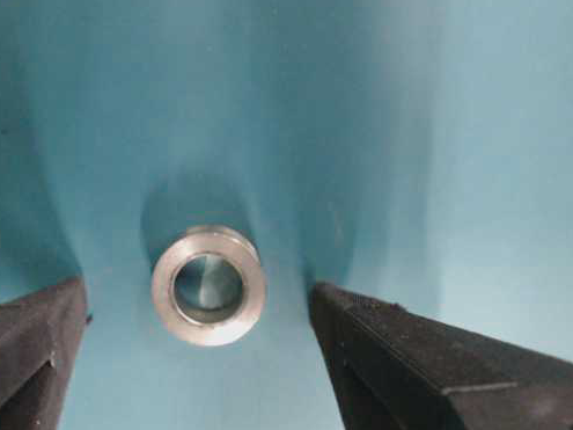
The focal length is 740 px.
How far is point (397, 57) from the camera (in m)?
0.13
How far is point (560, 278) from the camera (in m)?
0.14
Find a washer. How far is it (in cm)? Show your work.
Pixel: (201, 327)
Edge pixels: (208, 225), (208, 345)
Size in pixels = 345 - 225 = 120 px
Actual size ≈ 2.1 cm
Distance = focal length × actual size / size in pixels = 740 × 2.1 / 120 = 12.9 cm
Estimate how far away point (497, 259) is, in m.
0.14
